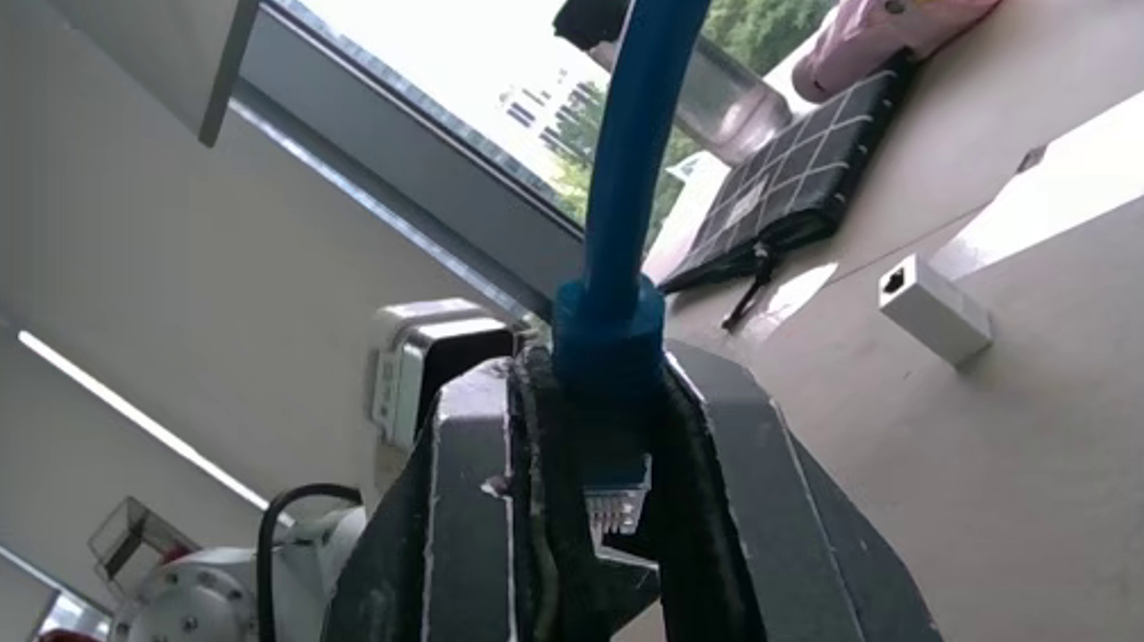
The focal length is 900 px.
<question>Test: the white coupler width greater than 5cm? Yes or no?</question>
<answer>no</answer>
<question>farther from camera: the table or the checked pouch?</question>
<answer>the checked pouch</answer>
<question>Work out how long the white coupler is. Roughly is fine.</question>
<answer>4cm</answer>
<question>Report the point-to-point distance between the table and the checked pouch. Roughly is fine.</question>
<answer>31cm</answer>
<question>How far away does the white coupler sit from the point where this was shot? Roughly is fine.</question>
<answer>30cm</answer>
